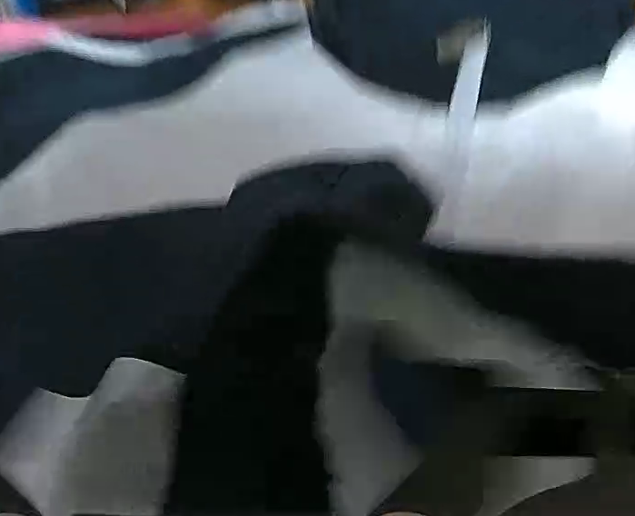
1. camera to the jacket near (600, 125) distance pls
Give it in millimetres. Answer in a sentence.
Seen from the camera, the jacket near (600, 125) lies at a depth of 254 mm.
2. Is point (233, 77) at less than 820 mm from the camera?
yes
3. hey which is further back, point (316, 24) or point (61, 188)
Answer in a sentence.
From the camera's viewpoint, the farther of point (316, 24) and point (61, 188) is point (316, 24).
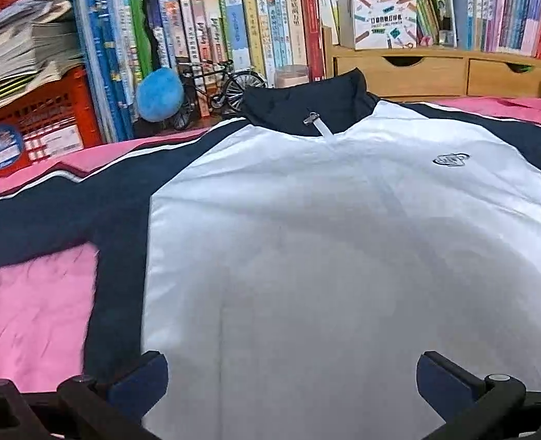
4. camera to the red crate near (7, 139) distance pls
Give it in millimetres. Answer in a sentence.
Seen from the camera, the red crate near (7, 139) lies at a depth of 501 mm.
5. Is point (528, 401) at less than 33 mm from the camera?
no
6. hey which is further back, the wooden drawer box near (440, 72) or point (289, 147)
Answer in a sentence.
From the camera's viewpoint, the farther of the wooden drawer box near (440, 72) and point (289, 147) is the wooden drawer box near (440, 72).
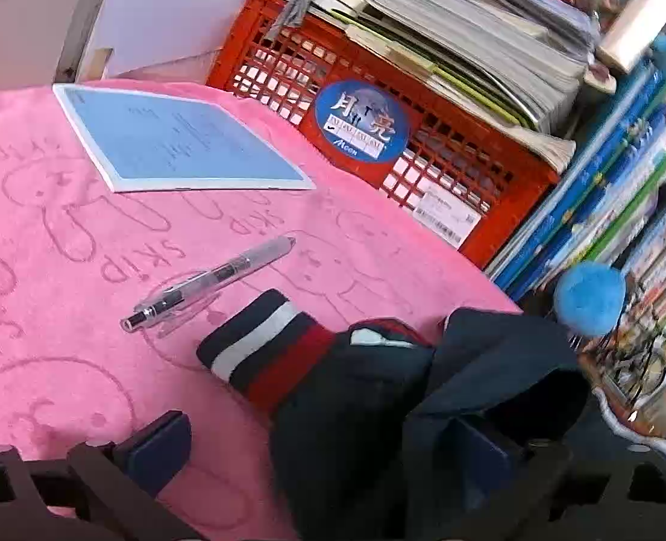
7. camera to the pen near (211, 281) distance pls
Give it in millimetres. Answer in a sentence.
Seen from the camera, the pen near (211, 281) lies at a depth of 211 mm.
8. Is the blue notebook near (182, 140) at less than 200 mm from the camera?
no
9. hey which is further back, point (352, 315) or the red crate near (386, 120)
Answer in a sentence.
From the camera's viewpoint, the farther of point (352, 315) and the red crate near (386, 120) is the red crate near (386, 120).
